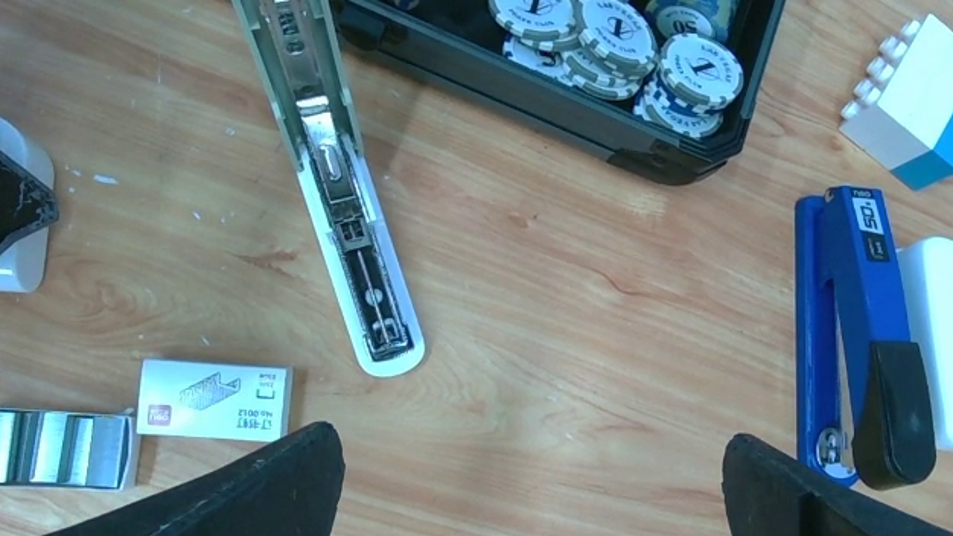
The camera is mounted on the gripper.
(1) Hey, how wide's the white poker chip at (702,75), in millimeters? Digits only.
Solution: 38
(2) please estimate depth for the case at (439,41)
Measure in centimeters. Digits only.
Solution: 26.2
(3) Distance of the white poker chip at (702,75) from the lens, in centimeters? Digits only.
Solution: 28.7
